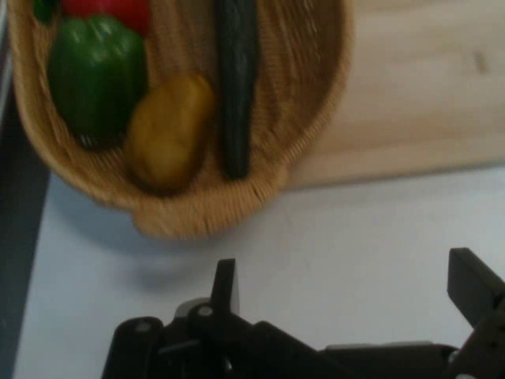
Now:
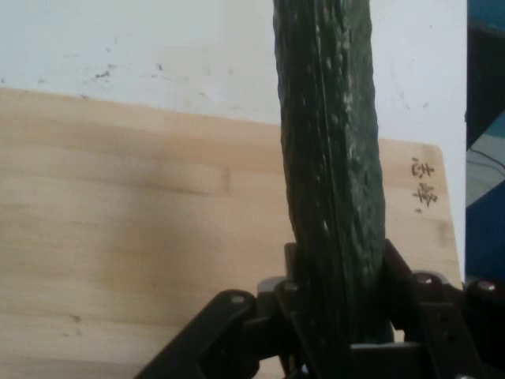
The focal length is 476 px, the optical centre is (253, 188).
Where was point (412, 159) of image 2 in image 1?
out of view
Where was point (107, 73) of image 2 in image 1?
out of view
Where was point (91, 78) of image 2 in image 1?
out of view
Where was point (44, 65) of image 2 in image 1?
out of view
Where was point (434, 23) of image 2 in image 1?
out of view
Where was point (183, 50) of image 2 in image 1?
out of view
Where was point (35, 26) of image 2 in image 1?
out of view
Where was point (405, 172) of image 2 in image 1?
out of view
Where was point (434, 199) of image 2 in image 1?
out of view
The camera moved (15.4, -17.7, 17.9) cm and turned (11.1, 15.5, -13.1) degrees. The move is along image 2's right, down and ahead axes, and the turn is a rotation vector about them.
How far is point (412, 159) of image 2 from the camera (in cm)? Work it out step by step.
Same point in image 1: out of view, so can't triangulate
Depth by eye: about 38.7 cm
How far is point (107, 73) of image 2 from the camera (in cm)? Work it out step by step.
Same point in image 1: out of view, so can't triangulate
Depth by eye: about 40.1 cm
